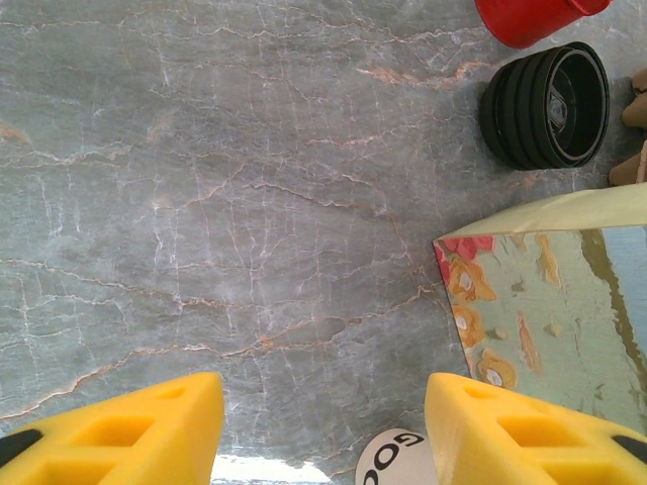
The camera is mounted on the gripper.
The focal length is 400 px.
The spot at (384, 438) appears at a camera distance of 276 mm.
From the viewpoint of this photo, the spot at (133, 189) is 223 mm away.
As far as I can tell, the spot at (479, 138) is 330 mm from the camera.
Measured from the camera, the farther of the spot at (441, 143) and the spot at (517, 250) is the spot at (441, 143).
